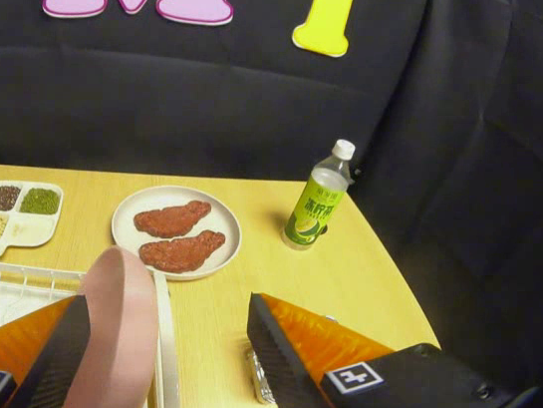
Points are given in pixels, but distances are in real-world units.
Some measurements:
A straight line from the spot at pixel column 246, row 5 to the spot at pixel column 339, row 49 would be 26.3 cm long.
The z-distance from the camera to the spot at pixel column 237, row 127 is 68.2 cm.
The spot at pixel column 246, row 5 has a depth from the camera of 50.5 cm.
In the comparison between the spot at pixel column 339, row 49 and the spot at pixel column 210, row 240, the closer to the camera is the spot at pixel column 210, row 240.
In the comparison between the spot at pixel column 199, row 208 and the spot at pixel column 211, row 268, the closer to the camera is the spot at pixel column 211, row 268.
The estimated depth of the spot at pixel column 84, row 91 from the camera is 47.9 cm.
